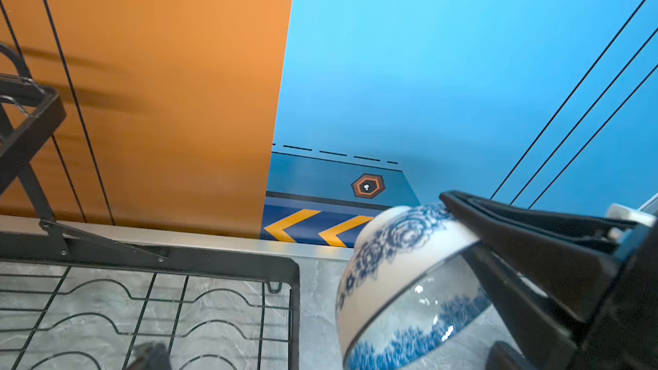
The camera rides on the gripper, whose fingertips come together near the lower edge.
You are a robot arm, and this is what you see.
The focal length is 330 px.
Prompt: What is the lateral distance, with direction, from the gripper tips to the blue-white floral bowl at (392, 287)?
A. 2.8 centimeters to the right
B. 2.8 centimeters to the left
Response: A. 2.8 centimeters to the right

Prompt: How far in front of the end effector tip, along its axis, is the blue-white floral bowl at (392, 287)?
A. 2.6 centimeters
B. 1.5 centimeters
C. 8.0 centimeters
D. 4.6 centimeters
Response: D. 4.6 centimeters

